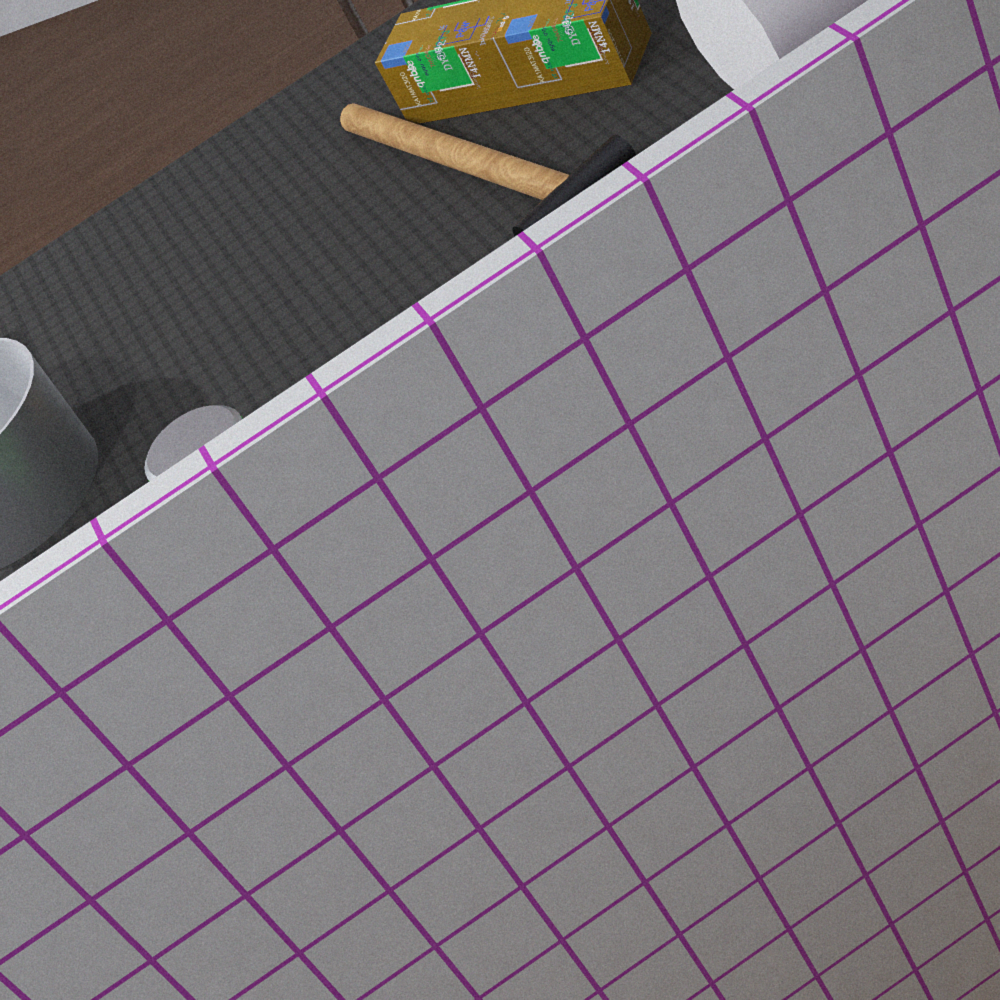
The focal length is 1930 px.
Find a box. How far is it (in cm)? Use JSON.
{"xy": [509, 54], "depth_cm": 157.0}
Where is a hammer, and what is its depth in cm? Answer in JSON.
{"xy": [490, 159], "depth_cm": 152.2}
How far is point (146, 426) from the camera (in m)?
1.512
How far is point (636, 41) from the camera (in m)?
1.571
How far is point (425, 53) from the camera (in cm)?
159.5
